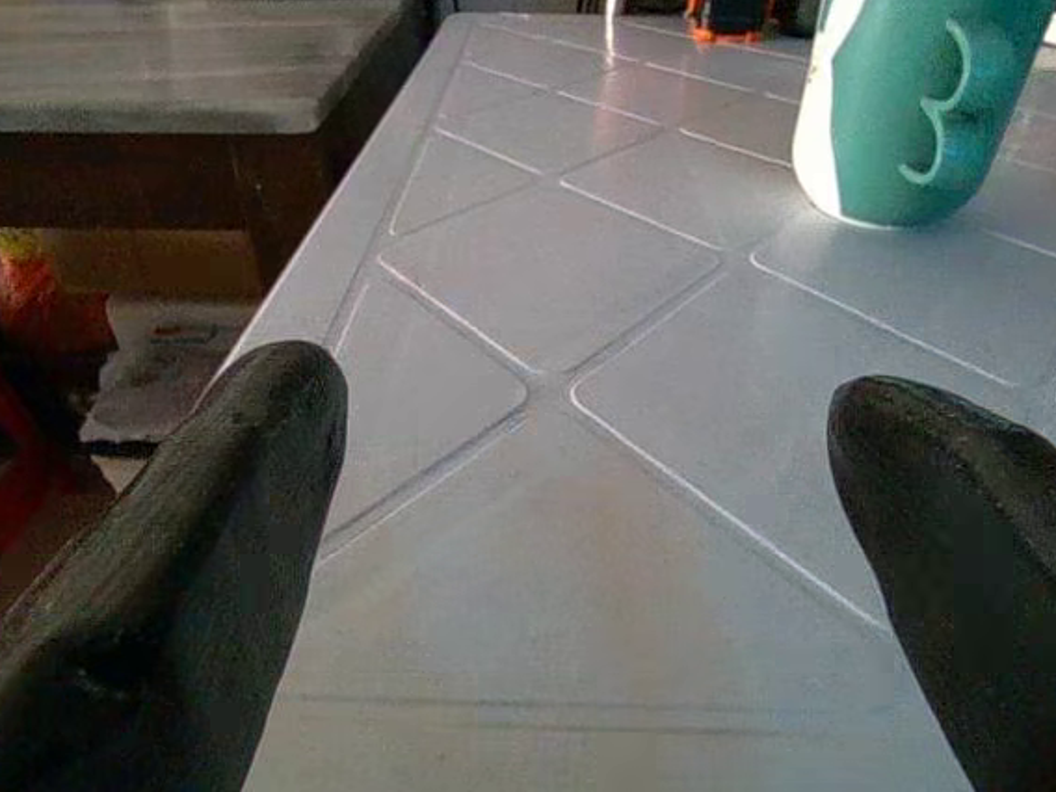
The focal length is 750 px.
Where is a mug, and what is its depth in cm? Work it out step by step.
Location: (910, 75)
Endpoints: (809, 68), (1014, 113)
Apparent span = sqrt((1014 - 809)**2 + (113 - 68)**2) = 210 px
Real span ~ 7.3 cm
Distance = focal length * real span / apparent span = 750 * 7.3 / 210 = 26.1 cm
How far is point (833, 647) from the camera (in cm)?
13.8
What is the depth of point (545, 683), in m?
0.130
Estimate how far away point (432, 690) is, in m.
0.128
